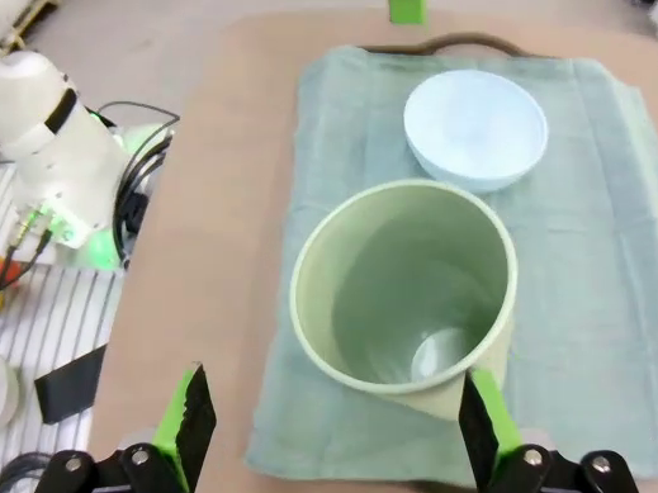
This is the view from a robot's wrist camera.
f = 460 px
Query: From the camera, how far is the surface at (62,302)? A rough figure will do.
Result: 537 mm
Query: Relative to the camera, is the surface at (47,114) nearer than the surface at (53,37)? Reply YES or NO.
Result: YES
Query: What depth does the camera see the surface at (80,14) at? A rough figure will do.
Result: 2271 mm
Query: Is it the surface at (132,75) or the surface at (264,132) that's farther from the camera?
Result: the surface at (132,75)
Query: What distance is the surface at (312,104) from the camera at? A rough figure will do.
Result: 404 mm
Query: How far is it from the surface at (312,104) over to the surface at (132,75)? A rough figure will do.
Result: 1822 mm
